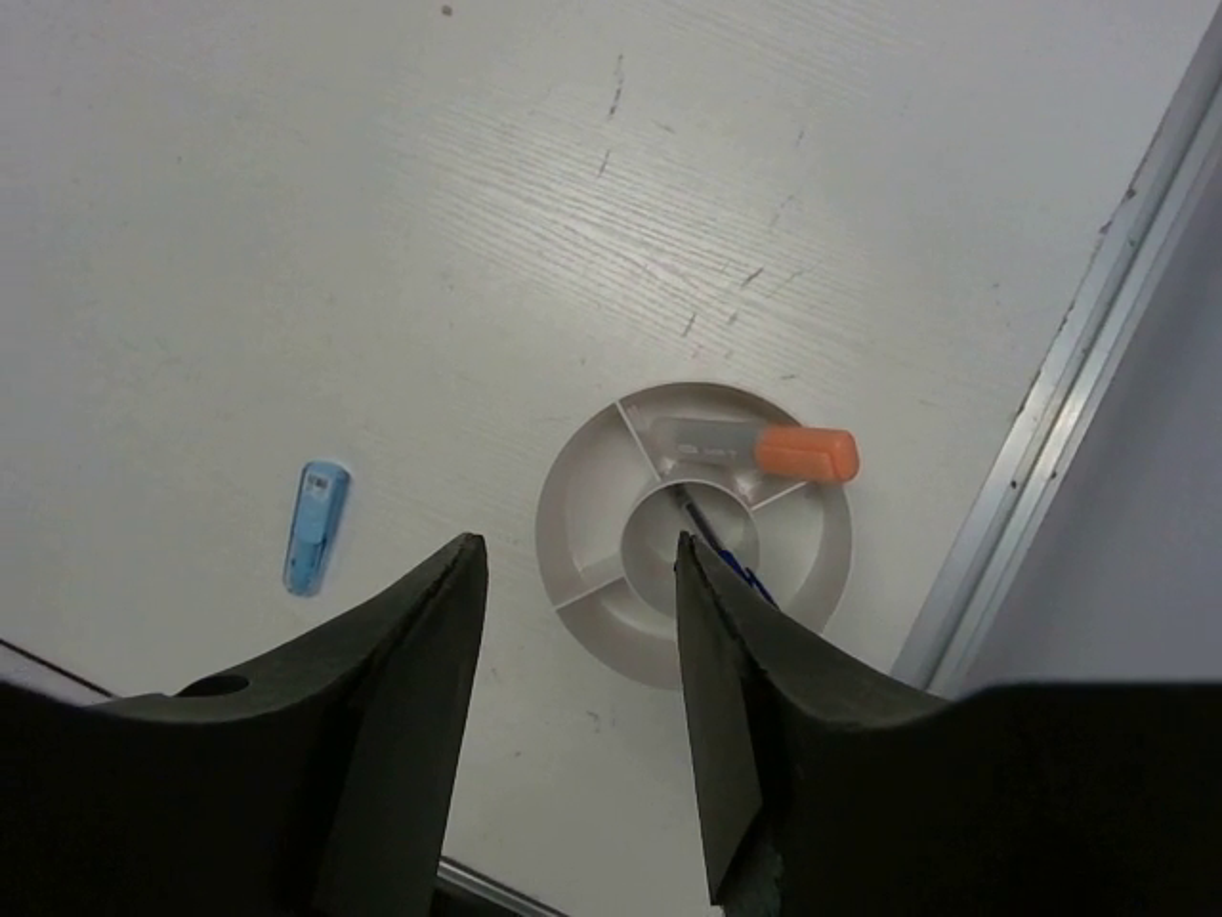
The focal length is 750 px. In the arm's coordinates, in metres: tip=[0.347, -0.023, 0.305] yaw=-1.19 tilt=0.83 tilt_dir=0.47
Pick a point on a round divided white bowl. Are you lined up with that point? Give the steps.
Round divided white bowl: at (592, 545)
Spot straight below the gripper: (639, 482)
Error right in the image: about -0.032 m
Error up in the image: about -0.042 m
Image right, in the arm's axes = (cos(yaw), sin(yaw)) = (cos(-1.19), sin(-1.19)) = (0.372, -0.928)
Image up, in the arm's axes = (-sin(yaw), cos(yaw)) = (0.928, 0.372)
Move = error right * image right + error up * image up = -0.032 * (0.372, -0.928) + (-0.042) * (0.928, 0.372) = (-0.051, 0.014) m
Goal = tip + move = (0.347, -0.023) + (-0.051, 0.014) = (0.296, -0.009) m
Distance to move = sqrt((-0.051)^2 + 0.014^2) = 0.053 m
Lined up (within 0.02 m)? 0.053 >= 0.02, so no
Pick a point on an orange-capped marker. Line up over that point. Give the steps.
Orange-capped marker: at (806, 453)
Spot straight below the gripper: (639, 482)
Error right in the image: about 0.071 m
Error up in the image: about 0.014 m
Image right, in the arm's axes = (cos(yaw), sin(yaw)) = (cos(-1.19), sin(-1.19)) = (0.372, -0.928)
Image up, in the arm's axes = (-sin(yaw), cos(yaw)) = (0.928, 0.372)
Move = error right * image right + error up * image up = 0.071 * (0.372, -0.928) + 0.014 * (0.928, 0.372) = (0.039, -0.061) m
Goal = tip + move = (0.347, -0.023) + (0.039, -0.061) = (0.386, -0.084) m
Distance to move = sqrt(0.039^2 + (-0.061)^2) = 0.072 m
Lined up to begin with (within 0.02 m)? 0.072 >= 0.02, so no
